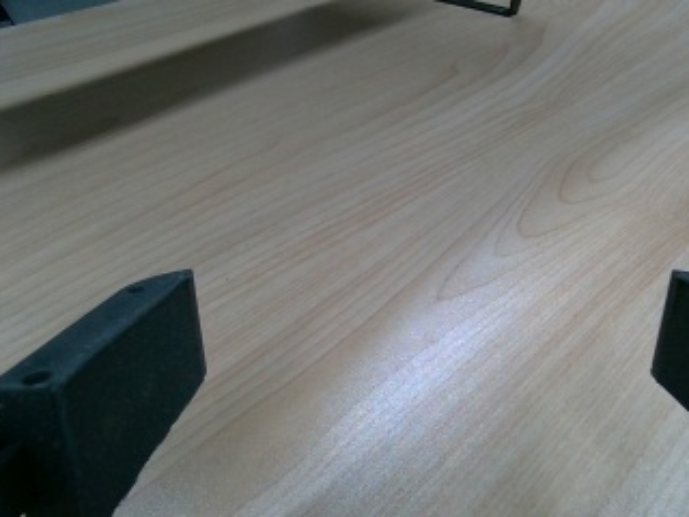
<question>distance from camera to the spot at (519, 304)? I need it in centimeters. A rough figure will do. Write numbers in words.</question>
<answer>Eighteen centimetres.</answer>
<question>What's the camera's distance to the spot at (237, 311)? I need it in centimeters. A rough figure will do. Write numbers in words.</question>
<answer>Nineteen centimetres.</answer>
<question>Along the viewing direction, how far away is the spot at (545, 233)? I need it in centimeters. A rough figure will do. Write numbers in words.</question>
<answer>Twenty-one centimetres.</answer>
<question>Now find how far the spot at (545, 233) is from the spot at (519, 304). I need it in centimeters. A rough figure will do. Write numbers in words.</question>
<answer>Five centimetres.</answer>
